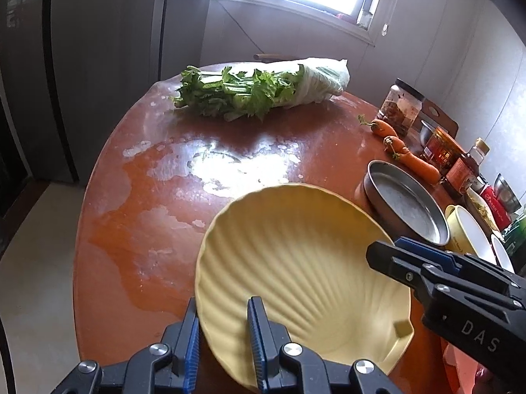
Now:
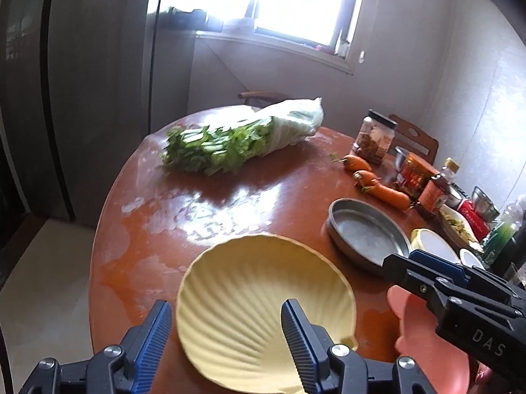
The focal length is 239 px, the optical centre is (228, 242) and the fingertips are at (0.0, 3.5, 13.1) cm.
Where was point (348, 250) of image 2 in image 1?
[390, 215]
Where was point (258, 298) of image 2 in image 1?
[299, 265]
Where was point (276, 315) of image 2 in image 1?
[319, 288]
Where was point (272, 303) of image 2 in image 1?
[315, 272]
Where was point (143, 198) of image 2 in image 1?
[150, 141]
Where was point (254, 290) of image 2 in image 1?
[293, 254]
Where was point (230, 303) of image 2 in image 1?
[264, 271]
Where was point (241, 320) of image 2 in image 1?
[277, 293]
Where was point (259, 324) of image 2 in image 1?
[299, 299]
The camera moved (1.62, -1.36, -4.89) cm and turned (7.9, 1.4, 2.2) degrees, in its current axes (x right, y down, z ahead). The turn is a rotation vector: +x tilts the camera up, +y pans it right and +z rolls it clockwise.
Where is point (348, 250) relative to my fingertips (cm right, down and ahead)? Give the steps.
Same point in image 1: (390, 215)
Lens distortion: too large to triangulate
Depth by eye ≈ 25.0 cm
Right of the camera ≈ 13.7 cm
Down from the camera ≈ 0.8 cm
Offset = (right, down, depth) - fingertips = (13.7, 0.8, 25.0) - (0.0, 3.5, 13.1) = (13.7, -2.7, 11.9) cm
Would the fingertips close on that exact spot? no
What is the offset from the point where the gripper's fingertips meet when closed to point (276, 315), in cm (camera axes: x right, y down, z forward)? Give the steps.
Same point in image 1: (319, 288)
Lens distortion: small
With the camera's turn undone = (319, 288) rotated by (-7.9, -1.4, -2.2) degrees = (318, 319)
Shift in x = 318 - 276 = 42 px
Pixels from centre = 318 - 228 = 90 px
Depth = (focal length * move right - pixels from centre * move ahead) / shift = (239 * 1.62 - 90 * (-4.89)) / 42 = (387.18 - (-440.1)) / 42 = 827.28 / 42 = 19.7 cm
Right of the camera ≈ 4.1 cm
Down from the camera ≈ 6.3 cm
Offset = (right, down, depth) - fingertips = (4.1, 6.3, 19.7) - (0.0, 3.5, 13.1) = (4.1, 2.8, 6.6) cm
Would the fingertips close on that exact spot? no
